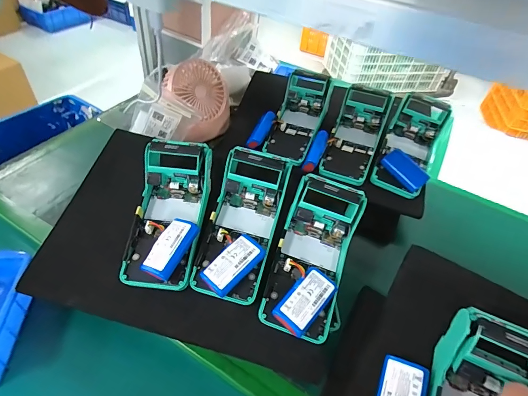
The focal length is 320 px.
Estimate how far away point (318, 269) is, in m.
0.334
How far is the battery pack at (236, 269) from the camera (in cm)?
34.4
